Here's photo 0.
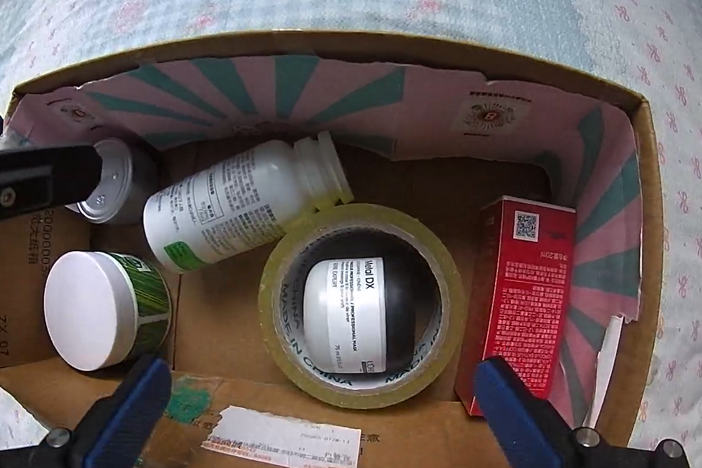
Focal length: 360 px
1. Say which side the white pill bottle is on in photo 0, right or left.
left
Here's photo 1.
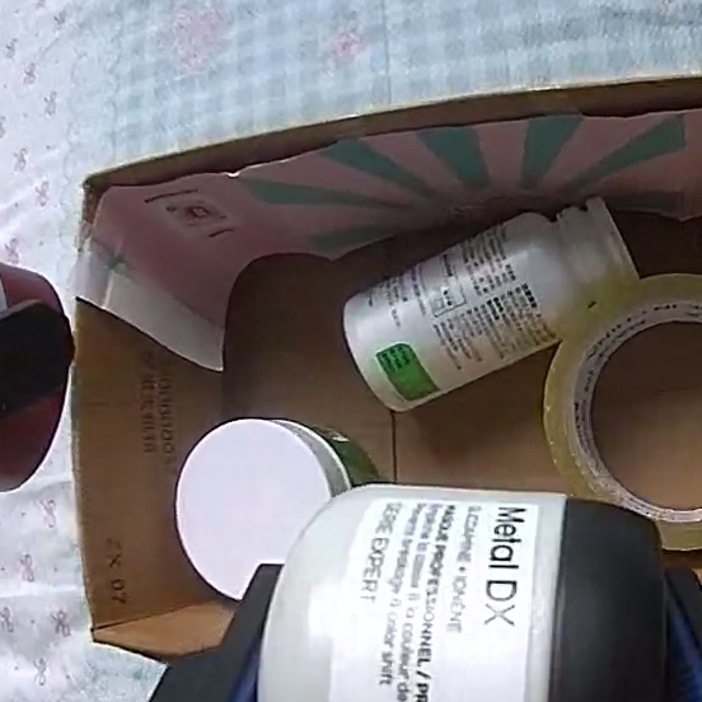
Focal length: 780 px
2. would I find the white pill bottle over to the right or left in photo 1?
right
